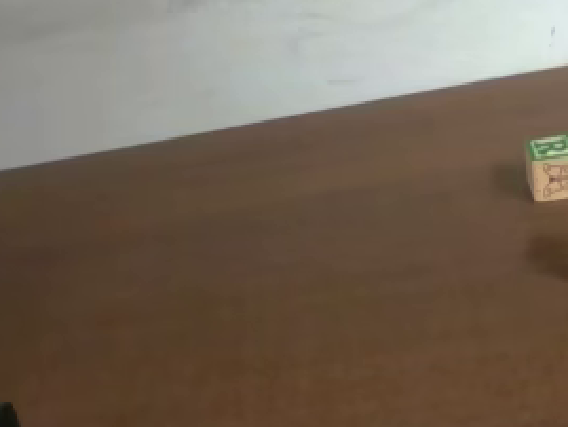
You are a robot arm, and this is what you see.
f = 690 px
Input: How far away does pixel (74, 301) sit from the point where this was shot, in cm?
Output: 46.6 centimeters
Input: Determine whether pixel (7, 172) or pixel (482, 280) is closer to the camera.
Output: Pixel (482, 280)
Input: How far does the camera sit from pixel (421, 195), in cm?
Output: 46.6 centimeters
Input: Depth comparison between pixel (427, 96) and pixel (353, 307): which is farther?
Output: Pixel (427, 96)
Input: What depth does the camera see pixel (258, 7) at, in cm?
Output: 58.7 centimeters
